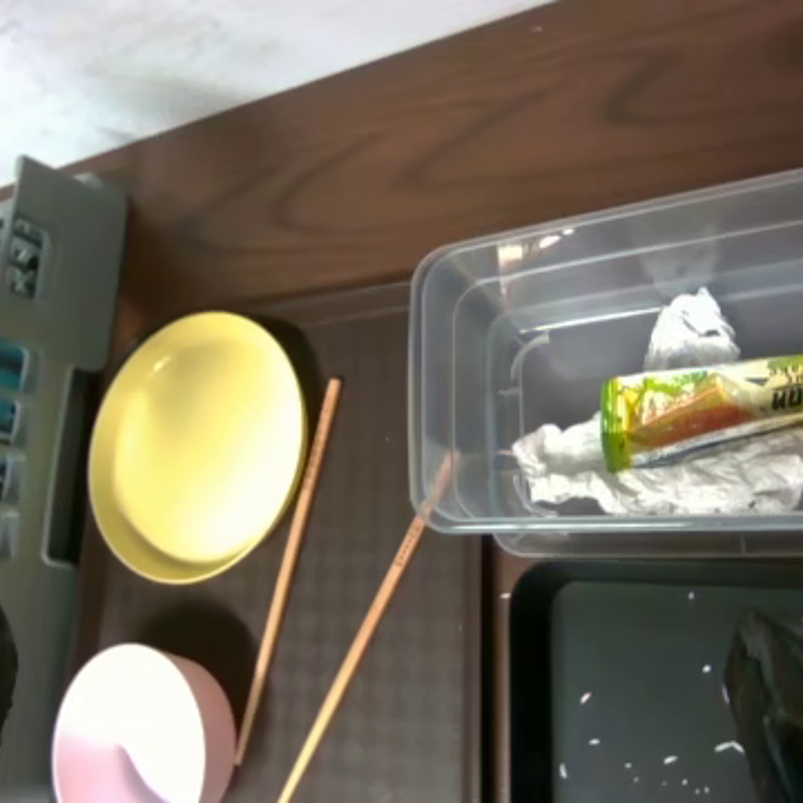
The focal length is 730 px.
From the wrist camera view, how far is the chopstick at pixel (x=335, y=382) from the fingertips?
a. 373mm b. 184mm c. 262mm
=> a. 373mm
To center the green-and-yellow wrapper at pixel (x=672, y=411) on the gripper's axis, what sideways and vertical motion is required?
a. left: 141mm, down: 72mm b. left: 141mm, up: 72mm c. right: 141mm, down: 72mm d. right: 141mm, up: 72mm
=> c. right: 141mm, down: 72mm
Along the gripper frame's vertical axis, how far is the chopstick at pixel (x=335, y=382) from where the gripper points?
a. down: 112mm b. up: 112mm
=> a. down: 112mm
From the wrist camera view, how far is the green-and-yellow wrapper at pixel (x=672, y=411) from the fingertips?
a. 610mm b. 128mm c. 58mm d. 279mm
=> d. 279mm
